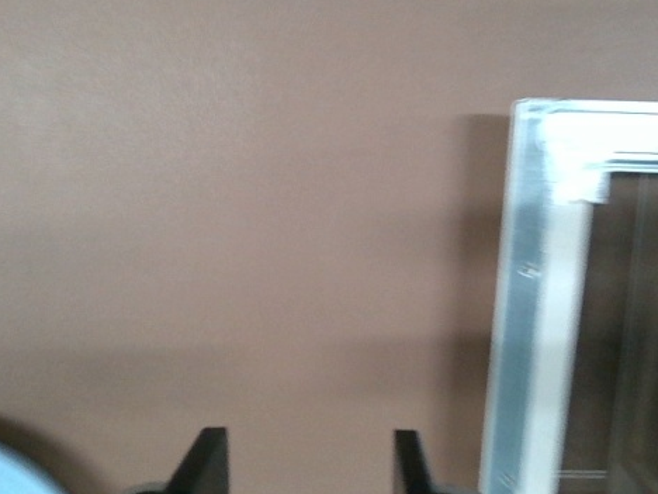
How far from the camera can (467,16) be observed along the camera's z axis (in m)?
0.29

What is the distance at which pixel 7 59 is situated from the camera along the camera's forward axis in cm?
29.8

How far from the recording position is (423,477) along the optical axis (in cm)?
11.7

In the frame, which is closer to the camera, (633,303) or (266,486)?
(633,303)

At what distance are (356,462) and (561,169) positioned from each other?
21.0cm

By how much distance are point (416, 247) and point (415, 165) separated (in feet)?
0.15

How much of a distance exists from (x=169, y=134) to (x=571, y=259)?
22.5 centimetres

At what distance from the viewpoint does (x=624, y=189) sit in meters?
0.30

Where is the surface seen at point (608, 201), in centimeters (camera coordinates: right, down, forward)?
(16.2, -2.6, 30.7)

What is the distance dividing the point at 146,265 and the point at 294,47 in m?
0.15

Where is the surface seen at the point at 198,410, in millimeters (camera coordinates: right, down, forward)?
(-78, 99, 328)

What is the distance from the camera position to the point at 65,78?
0.981ft

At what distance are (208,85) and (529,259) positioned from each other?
0.20m

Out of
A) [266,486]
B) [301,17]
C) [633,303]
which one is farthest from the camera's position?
[266,486]

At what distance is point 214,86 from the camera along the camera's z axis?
0.30 metres

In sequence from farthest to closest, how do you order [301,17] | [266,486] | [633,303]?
[266,486] > [633,303] > [301,17]

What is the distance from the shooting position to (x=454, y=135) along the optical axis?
0.990 feet

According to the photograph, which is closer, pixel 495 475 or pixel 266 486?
pixel 495 475

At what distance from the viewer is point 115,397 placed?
1.073ft

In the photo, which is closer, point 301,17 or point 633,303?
point 301,17

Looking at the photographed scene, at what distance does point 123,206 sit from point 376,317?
15.7 centimetres

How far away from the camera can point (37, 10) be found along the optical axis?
29.4 centimetres

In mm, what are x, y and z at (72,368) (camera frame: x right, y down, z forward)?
(-152, 72, 324)
